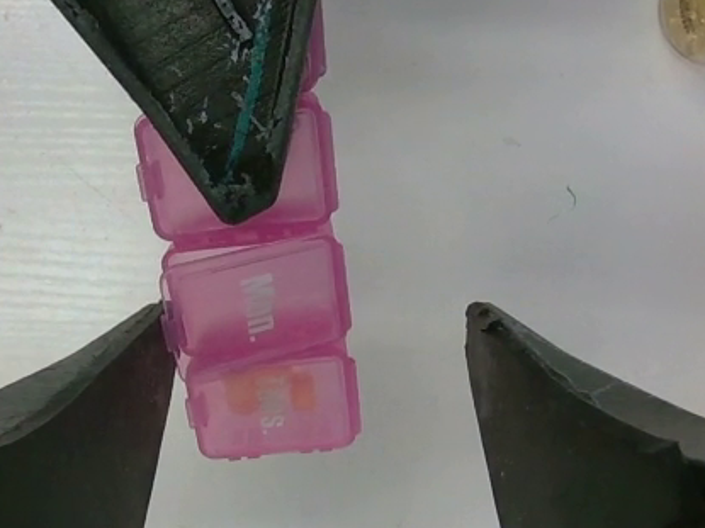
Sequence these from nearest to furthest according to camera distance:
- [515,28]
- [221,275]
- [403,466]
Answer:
[221,275] < [515,28] < [403,466]

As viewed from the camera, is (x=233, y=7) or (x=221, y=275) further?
(x=221, y=275)

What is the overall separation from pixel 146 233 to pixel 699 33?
24.1 cm

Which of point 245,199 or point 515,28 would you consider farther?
point 515,28

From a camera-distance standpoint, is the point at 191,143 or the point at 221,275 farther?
the point at 221,275

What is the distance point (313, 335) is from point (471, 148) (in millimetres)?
160

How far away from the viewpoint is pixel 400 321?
29.1cm

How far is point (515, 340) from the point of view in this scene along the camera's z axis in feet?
0.389

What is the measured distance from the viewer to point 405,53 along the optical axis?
27.4 cm

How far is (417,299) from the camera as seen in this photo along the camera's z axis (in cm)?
29.1

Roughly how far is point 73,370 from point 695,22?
276mm

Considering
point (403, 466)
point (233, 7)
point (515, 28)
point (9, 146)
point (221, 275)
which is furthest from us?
point (403, 466)

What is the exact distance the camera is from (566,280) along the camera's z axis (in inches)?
11.86

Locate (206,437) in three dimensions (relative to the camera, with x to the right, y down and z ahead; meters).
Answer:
(-0.034, 0.040, 0.153)

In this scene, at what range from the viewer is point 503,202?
29.1 cm

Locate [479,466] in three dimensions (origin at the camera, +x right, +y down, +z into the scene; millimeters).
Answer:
(58, 92, 308)

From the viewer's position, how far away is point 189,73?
118mm

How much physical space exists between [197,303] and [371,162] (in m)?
0.149

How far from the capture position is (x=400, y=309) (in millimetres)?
290

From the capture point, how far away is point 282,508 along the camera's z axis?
296 mm

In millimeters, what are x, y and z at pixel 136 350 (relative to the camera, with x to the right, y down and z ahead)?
(-38, 15, 116)

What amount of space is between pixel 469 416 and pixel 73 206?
19.3cm

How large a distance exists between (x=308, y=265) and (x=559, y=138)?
184 millimetres
